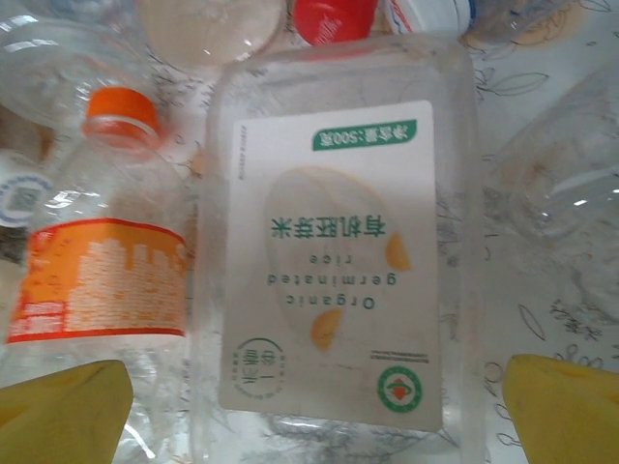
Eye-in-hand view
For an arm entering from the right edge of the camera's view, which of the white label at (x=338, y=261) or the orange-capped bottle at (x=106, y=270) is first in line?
The white label.
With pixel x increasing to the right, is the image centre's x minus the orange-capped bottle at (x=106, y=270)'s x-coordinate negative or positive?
Positive.
